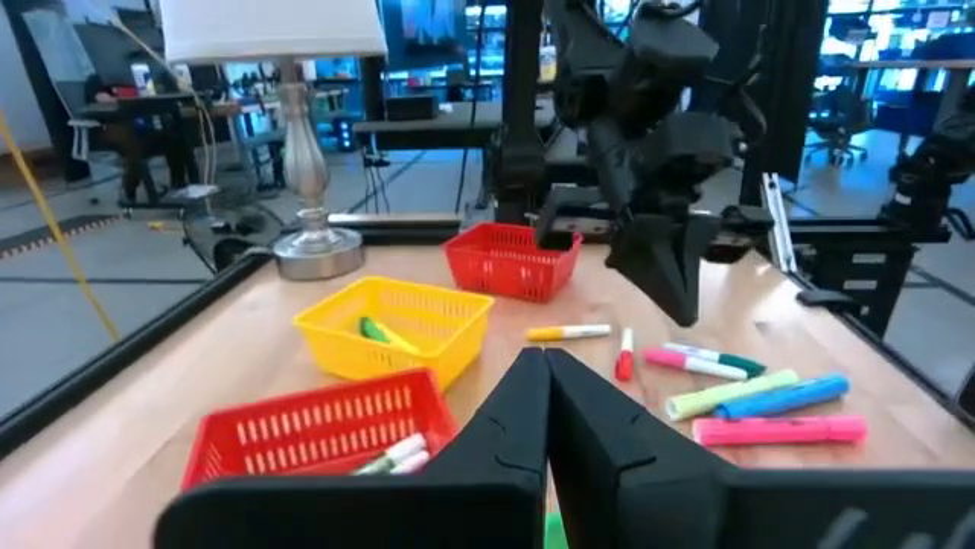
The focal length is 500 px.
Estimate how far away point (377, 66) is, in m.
1.126
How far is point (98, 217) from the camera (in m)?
3.797
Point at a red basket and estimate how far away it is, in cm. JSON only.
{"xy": [316, 432], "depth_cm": 34.6}
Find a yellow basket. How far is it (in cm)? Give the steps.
Location: (434, 314)
Edge pixels: (296, 316), (481, 348)
Size in pixels = sqrt((481 - 296)^2 + (348 - 316)^2) = 188 px
Actual size: about 17.1 cm
Distance = focal length * actual size / size in pixels = 500 * 17.1 / 188 = 45.5 cm
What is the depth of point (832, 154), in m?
4.288
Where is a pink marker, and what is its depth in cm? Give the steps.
Location: (827, 427)
Edge pixels: (692, 432), (866, 430)
Size in pixels = sqrt((866 - 692)^2 + (432 - 430)^2) = 174 px
Actual size: about 12.1 cm
Distance = focal length * actual size / size in pixels = 500 * 12.1 / 174 = 34.8 cm
